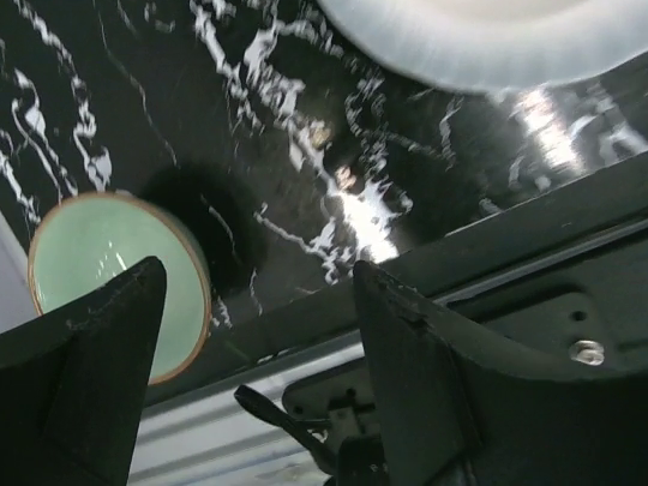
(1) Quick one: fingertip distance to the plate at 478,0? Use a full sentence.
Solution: From the end effector fingertips to the plate at 478,0 it is 6.9 in.
